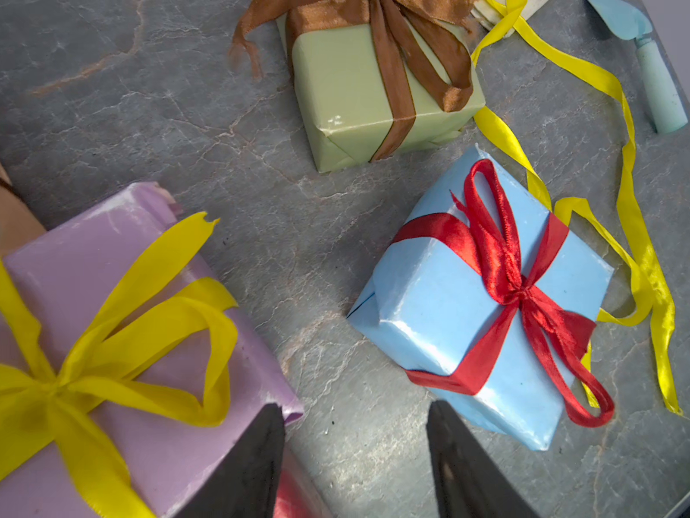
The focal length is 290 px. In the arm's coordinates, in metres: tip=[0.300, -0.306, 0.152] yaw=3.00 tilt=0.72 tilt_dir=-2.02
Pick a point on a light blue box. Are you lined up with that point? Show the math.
Light blue box: at (425, 308)
Spot straight below the gripper: (304, 363)
Error right in the image ~ 0.058 m
Error up in the image ~ 0.037 m
Image right, in the arm's axes = (cos(yaw), sin(yaw)) = (cos(3.00), sin(3.00)) = (-0.990, 0.141)
Image up, in the arm's axes = (-sin(yaw), cos(yaw)) = (-0.141, -0.990)
Move = error right * image right + error up * image up = 0.058 * (-0.990, 0.141) + 0.037 * (-0.141, -0.990) = (-0.063, -0.028) m
Target = tip + move = (0.300, -0.306) + (-0.063, -0.028) = (0.237, -0.334) m
Distance to move = sqrt((-0.063)**2 + (-0.028)**2) = 0.069 m
Lined up (within 0.02 m)? 0.069 >= 0.02, so no
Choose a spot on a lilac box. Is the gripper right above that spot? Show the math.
Lilac box: at (68, 268)
Spot straight below the gripper: (304, 363)
Error right in the image ~ -0.115 m
Error up in the image ~ 0.051 m
Image right, in the arm's axes = (cos(yaw), sin(yaw)) = (cos(3.00), sin(3.00)) = (-0.990, 0.141)
Image up, in the arm's axes = (-sin(yaw), cos(yaw)) = (-0.141, -0.990)
Move = error right * image right + error up * image up = -0.115 * (-0.990, 0.141) + 0.051 * (-0.141, -0.990) = (0.107, -0.067) m
Target = tip + move = (0.300, -0.306) + (0.107, -0.067) = (0.407, -0.373) m
Distance to move = sqrt(0.107**2 + (-0.067)**2) = 0.126 m
Lined up (within 0.02 m)? 0.126 >= 0.02, so no
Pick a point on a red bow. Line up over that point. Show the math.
Red bow: at (488, 251)
Spot straight below the gripper: (304, 363)
Error right in the image ~ 0.093 m
Error up in the image ~ 0.067 m
Image right, in the arm's axes = (cos(yaw), sin(yaw)) = (cos(3.00), sin(3.00)) = (-0.990, 0.141)
Image up, in the arm's axes = (-sin(yaw), cos(yaw)) = (-0.141, -0.990)
Move = error right * image right + error up * image up = 0.093 * (-0.990, 0.141) + 0.067 * (-0.141, -0.990) = (-0.102, -0.053) m
Target = tip + move = (0.300, -0.306) + (-0.102, -0.053) = (0.198, -0.359) m
Distance to move = sqrt((-0.102)**2 + (-0.053)**2) = 0.115 m
Lined up already (within 0.02 m)? 0.115 >= 0.02, so no
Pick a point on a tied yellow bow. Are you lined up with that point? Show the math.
Tied yellow bow: at (31, 411)
Spot straight below the gripper: (304, 363)
Error right in the image ~ -0.117 m
Error up in the image ~ -0.004 m
Image right, in the arm's axes = (cos(yaw), sin(yaw)) = (cos(3.00), sin(3.00)) = (-0.990, 0.141)
Image up, in the arm's axes = (-sin(yaw), cos(yaw)) = (-0.141, -0.990)
Move = error right * image right + error up * image up = -0.117 * (-0.990, 0.141) + (-0.004) * (-0.141, -0.990) = (0.116, -0.013) m
Target = tip + move = (0.300, -0.306) + (0.116, -0.013) = (0.416, -0.319) m
Distance to move = sqrt(0.116**2 + (-0.013)**2) = 0.117 m
Lined up (within 0.02 m)? 0.117 >= 0.02, so no
